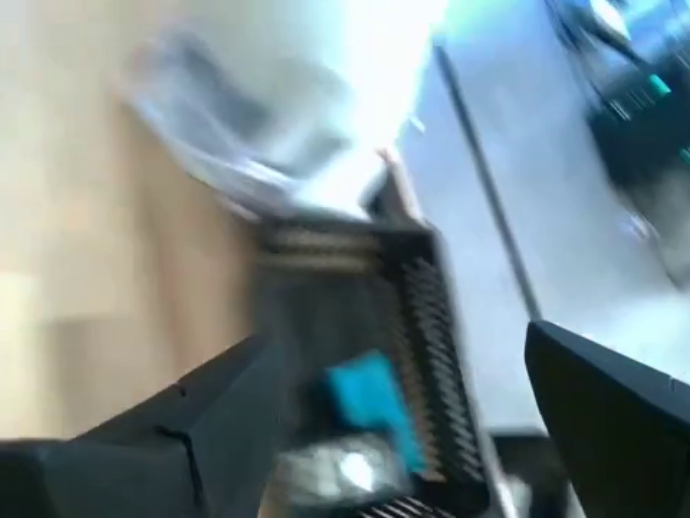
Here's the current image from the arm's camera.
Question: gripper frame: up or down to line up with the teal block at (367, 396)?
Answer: down

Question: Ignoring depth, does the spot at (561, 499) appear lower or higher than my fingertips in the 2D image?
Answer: lower

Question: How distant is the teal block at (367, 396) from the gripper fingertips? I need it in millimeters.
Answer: 138mm

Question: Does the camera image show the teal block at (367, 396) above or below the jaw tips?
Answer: below

